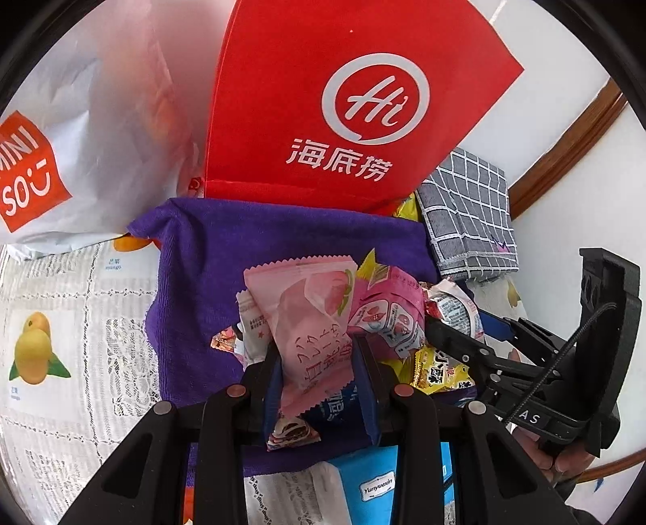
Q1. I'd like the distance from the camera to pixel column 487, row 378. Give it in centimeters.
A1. Approximately 10.6 centimeters

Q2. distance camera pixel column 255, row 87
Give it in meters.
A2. Approximately 0.116 meters

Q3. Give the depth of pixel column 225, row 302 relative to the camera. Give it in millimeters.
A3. Approximately 190 millimeters

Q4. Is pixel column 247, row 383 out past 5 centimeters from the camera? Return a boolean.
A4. True

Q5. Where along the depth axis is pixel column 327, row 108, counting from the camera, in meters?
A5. Approximately 0.142 meters

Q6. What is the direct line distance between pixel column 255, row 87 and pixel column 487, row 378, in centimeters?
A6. Approximately 21.9 centimeters

